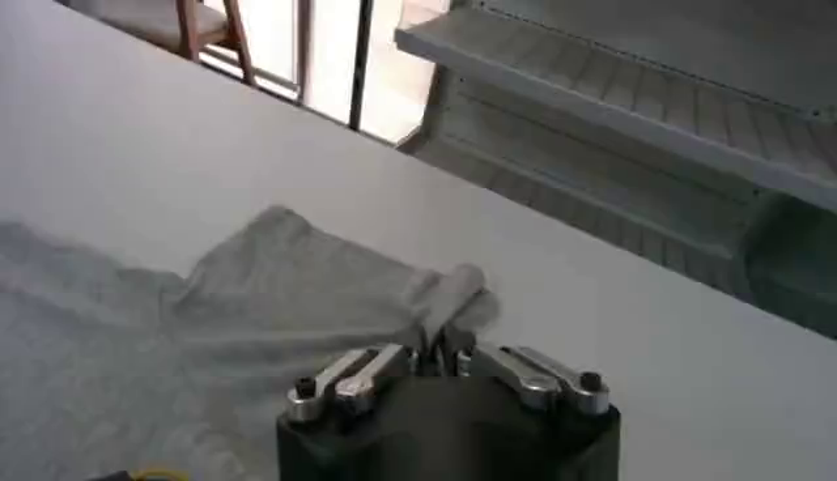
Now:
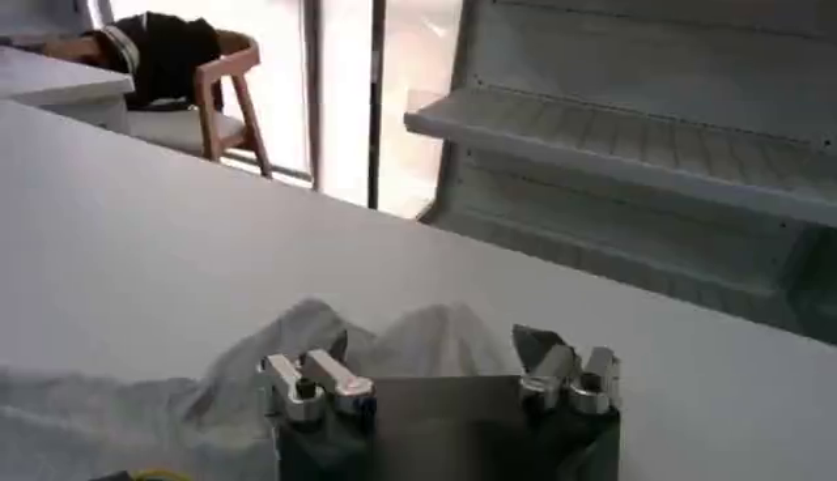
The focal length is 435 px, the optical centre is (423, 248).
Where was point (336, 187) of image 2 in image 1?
[322, 103]
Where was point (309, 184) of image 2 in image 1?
[293, 95]
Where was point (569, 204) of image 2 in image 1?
[555, 146]
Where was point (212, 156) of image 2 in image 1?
[190, 53]
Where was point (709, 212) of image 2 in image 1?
[689, 170]
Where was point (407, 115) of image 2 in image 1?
[398, 32]
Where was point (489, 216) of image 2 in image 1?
[474, 149]
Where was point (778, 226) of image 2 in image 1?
[751, 192]
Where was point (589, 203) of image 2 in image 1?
[574, 147]
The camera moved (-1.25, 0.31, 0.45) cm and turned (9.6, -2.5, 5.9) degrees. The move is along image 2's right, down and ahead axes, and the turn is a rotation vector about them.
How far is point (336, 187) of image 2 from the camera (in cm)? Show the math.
In image 1: (322, 103)
Lens distortion: small
With the camera's turn undone = (322, 103) rotated by (-9.6, 2.5, -5.9) degrees = (335, 191)
Shift in y = 191 - 187 = 4 px, too small to triangulate
Depth by eye ~ 188.9 cm
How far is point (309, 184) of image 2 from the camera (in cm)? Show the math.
In image 1: (293, 95)
Lens distortion: small
With the camera's turn undone = (293, 95) rotated by (-9.6, 2.5, -5.9) degrees = (308, 187)
Shift in y = 187 - 184 = 3 px, too small to triangulate
Depth by eye ~ 197.4 cm
